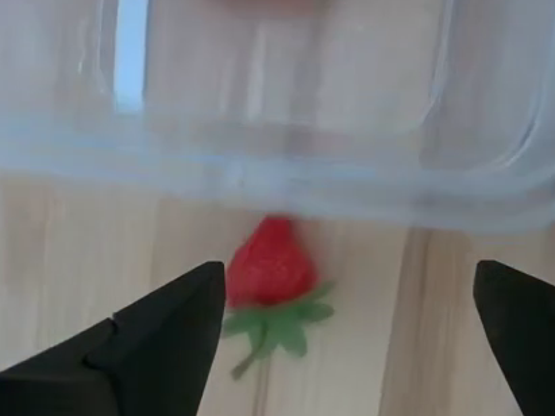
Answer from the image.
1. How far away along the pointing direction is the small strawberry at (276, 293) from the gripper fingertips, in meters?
0.042
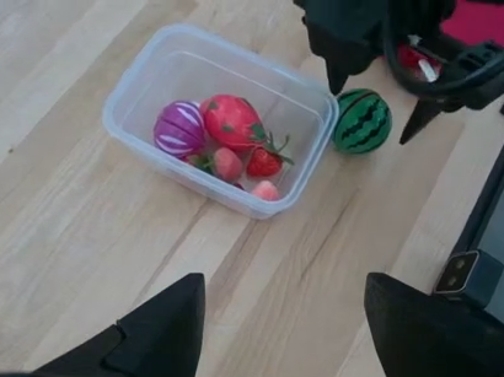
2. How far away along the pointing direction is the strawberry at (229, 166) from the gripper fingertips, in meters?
0.272
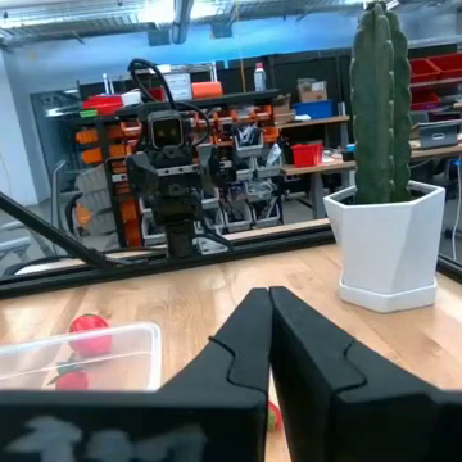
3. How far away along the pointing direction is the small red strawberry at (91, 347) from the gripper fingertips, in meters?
0.232
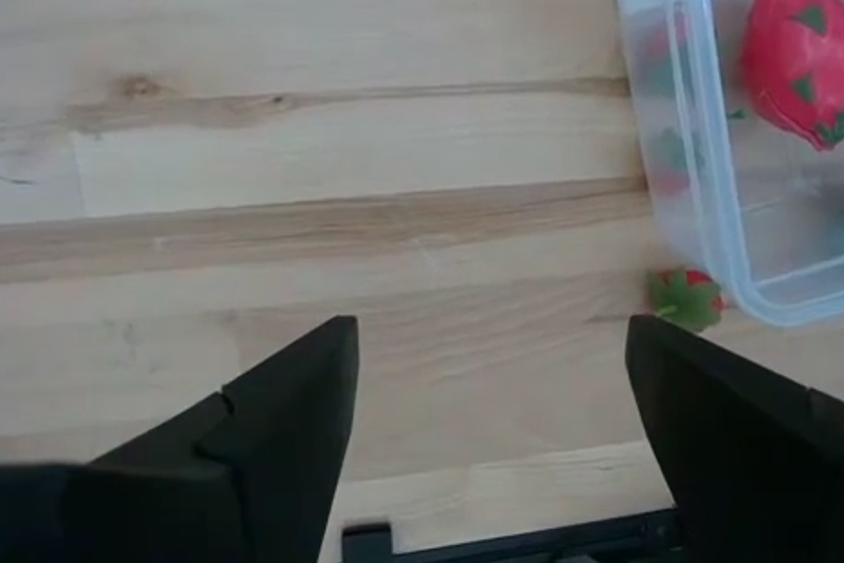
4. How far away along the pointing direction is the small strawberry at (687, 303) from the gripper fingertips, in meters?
0.150
